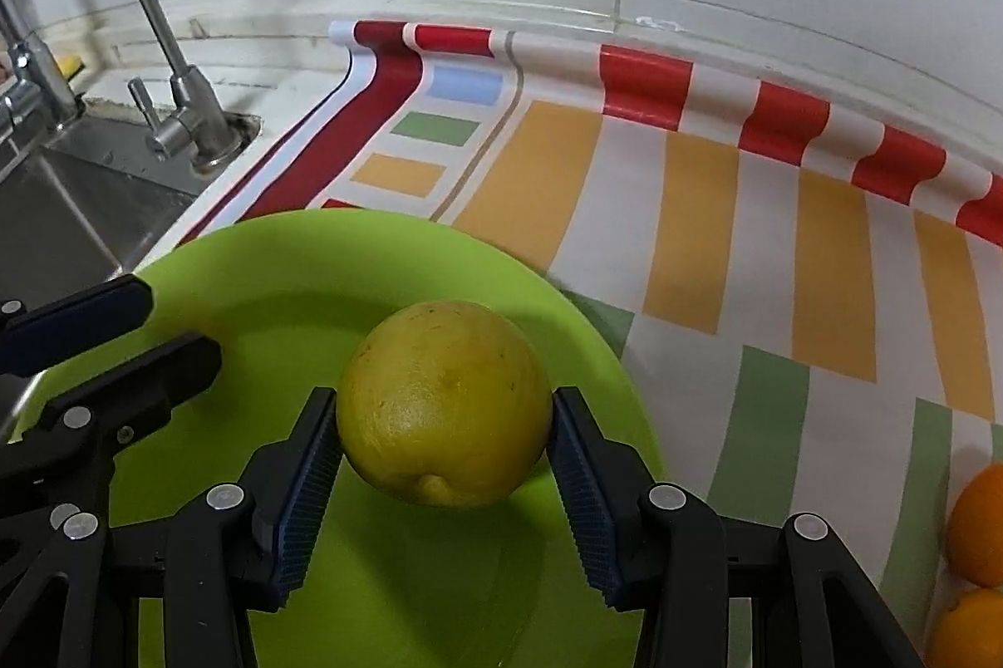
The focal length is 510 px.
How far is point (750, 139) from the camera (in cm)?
20.6
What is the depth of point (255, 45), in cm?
32.5
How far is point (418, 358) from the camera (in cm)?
10.2
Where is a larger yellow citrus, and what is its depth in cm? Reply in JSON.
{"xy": [444, 407], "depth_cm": 9.5}
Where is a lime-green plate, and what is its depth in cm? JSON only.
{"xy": [448, 640], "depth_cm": 10.4}
